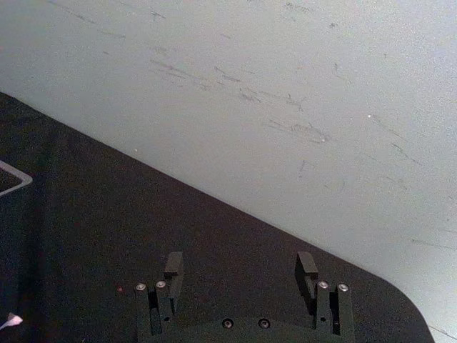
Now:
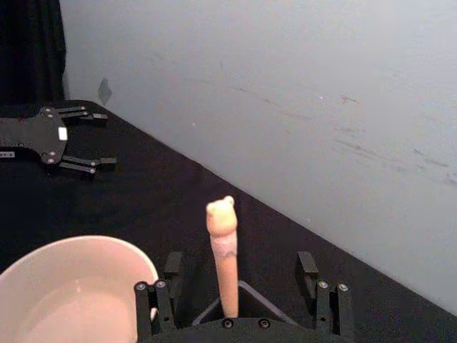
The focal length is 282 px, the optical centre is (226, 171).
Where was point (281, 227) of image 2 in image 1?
[104, 155]
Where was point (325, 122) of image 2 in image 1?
[140, 41]
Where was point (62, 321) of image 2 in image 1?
out of view
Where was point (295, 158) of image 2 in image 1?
[116, 83]
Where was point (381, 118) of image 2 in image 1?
[187, 35]
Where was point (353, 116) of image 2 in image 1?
[164, 34]
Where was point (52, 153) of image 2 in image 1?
out of view
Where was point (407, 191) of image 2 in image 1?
[213, 108]
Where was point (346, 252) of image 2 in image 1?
[170, 175]
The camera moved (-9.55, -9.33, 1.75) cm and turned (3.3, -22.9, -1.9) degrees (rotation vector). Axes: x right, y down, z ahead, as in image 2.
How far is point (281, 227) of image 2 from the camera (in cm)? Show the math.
Match in image 1: (104, 155)
Lens distortion: small
With the camera's turn undone = (104, 155) rotated by (-3.3, 22.9, 1.9) degrees = (224, 170)
Shift in x = 224 − 281 = -57 px
Pixels from centre = 224 − 226 = -2 px
Depth = (focal length × move right − pixels from centre × move ahead) ÷ shift = (282 × (-9.55) − (-2) × 1.75) ÷ (-57) = (-2693.1 − (-3.5)) ÷ (-57) = -2689.6 ÷ (-57) = 47.2 cm
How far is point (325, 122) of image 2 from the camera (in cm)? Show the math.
Match in image 1: (140, 41)
Lens distortion: small
With the camera's turn undone = (140, 41) rotated by (-3.3, 22.9, 1.9) degrees = (260, 64)
Shift in x = 260 − 325 = -65 px
Pixels from centre = 260 − 226 = 34 px
Depth = (focal length × move right − pixels from centre × move ahead) ÷ shift = (282 × (-9.55) − 34 × 1.75) ÷ (-65) = (-2693.1 − 59.5) ÷ (-65) = -2752.6 ÷ (-65) = 42.3 cm
